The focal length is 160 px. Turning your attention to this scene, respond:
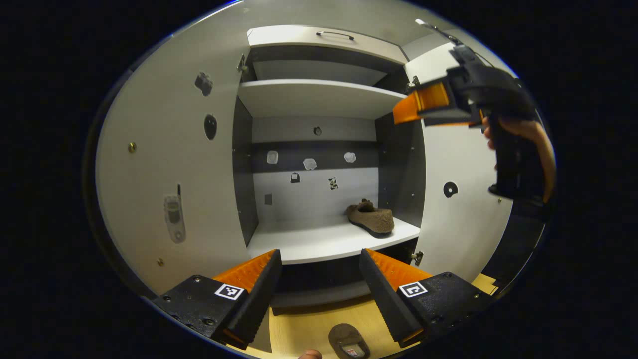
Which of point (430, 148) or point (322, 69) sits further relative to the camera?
point (322, 69)

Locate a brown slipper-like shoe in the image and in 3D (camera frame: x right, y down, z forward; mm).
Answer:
[371, 219], at (136, 110, 389)

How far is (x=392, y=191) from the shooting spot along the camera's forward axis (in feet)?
1.769

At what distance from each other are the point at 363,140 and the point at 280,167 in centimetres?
33.9

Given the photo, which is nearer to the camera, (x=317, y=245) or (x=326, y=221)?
(x=317, y=245)

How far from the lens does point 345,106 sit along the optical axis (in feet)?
1.485

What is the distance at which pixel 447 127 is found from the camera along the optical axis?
0.265 meters

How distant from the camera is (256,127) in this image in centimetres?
50.1

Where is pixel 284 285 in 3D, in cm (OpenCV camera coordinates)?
(-10.7, 36.1, 38.5)

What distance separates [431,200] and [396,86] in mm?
432

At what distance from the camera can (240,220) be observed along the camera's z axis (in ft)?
1.089

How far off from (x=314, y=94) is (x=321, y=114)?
0.554ft

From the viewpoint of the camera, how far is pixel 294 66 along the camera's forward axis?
1.257 ft

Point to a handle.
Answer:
[335,35]

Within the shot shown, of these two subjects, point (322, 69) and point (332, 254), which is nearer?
point (332, 254)

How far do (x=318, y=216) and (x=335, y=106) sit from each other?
445 mm

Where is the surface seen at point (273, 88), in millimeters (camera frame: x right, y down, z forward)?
(-107, -251, 301)

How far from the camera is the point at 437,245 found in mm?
293

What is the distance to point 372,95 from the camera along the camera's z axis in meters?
0.360
